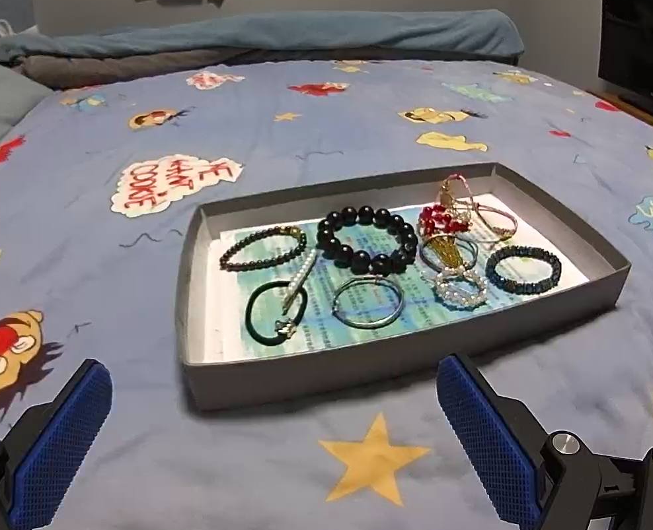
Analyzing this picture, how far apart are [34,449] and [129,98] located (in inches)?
35.89

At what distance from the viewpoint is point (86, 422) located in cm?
8.6

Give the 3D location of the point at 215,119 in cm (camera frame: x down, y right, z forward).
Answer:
(-24.4, -18.1, 63.0)

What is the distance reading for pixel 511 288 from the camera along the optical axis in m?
0.266

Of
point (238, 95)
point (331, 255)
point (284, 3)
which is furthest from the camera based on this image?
point (284, 3)

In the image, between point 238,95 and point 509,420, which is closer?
point 509,420

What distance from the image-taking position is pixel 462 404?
0.099 metres

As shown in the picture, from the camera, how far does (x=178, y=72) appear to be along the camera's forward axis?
1.016 m

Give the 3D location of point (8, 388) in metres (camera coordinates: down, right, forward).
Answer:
(0.082, -0.197, 0.191)

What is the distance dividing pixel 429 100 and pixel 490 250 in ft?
1.621

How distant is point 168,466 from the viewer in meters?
0.167

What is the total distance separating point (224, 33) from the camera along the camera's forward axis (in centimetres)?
102.7

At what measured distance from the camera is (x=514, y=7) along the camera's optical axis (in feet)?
6.522

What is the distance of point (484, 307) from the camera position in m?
0.256

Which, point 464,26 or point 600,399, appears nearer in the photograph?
point 600,399

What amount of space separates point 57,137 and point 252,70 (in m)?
0.571

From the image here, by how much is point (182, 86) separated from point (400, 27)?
71.0 cm

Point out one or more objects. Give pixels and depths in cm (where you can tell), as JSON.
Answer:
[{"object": "black bead bracelet", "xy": [365, 239]}, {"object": "blue cartoon-print sheet", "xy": [342, 503], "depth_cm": 16.2}, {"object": "shallow grey tray", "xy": [203, 378], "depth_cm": 18.3}, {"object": "silver bangle", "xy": [368, 299]}, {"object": "rolled duvet", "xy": [275, 39], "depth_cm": 106.7}, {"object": "dark blue bead bracelet", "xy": [524, 271]}]
